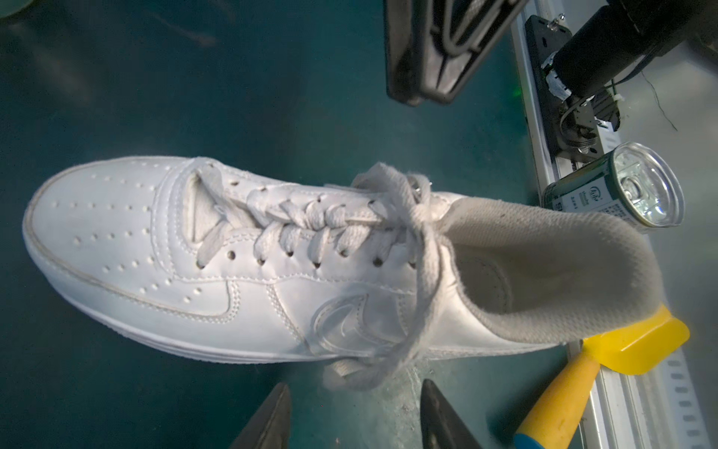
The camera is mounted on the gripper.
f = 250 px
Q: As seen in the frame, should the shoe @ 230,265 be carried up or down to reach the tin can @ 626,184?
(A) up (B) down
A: A
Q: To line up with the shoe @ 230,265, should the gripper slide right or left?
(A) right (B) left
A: B
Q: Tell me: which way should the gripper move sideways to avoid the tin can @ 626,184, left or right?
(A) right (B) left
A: B
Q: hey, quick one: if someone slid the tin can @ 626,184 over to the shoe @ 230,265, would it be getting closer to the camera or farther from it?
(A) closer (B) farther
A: A
